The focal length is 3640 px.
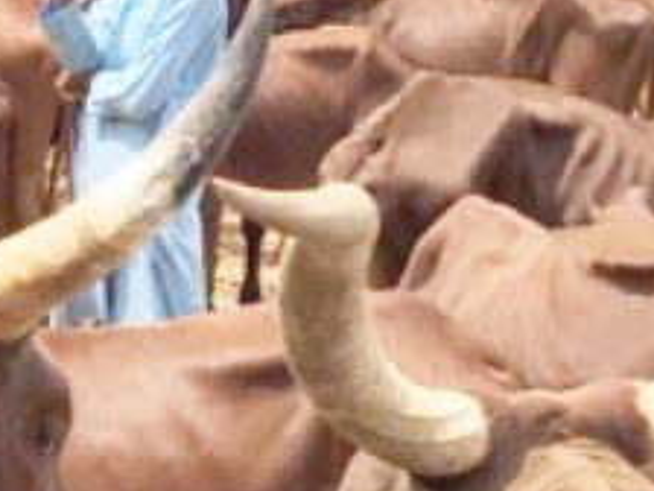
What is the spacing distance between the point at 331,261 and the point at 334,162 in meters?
6.36

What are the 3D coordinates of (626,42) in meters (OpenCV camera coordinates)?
(1.18, -0.80, 14.31)

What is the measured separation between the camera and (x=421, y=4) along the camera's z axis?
46.1 ft

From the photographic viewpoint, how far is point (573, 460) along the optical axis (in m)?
4.90

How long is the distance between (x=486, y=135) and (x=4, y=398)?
5.54m

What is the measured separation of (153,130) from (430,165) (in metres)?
1.48

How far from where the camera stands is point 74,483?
676 cm

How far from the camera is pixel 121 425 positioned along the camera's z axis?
6.82 m

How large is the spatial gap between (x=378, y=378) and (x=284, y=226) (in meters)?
0.73

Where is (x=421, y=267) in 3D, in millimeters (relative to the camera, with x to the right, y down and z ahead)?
(225, 52, 8646)

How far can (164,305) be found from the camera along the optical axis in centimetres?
913

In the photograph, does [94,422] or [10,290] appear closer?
[10,290]

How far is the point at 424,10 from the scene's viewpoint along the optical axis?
1400cm

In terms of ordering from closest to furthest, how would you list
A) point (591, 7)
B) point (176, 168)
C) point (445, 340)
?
1. point (176, 168)
2. point (445, 340)
3. point (591, 7)

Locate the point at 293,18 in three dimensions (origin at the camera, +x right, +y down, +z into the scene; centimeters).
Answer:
(-13, -88, 1422)

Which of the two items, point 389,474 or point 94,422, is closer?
point 389,474

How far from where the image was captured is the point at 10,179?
510 inches

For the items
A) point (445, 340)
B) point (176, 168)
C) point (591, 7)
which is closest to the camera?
point (176, 168)

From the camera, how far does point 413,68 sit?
1345cm

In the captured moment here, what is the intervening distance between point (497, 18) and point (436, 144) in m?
3.32

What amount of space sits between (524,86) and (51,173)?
10.8 ft

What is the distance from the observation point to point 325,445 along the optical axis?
6.87 meters
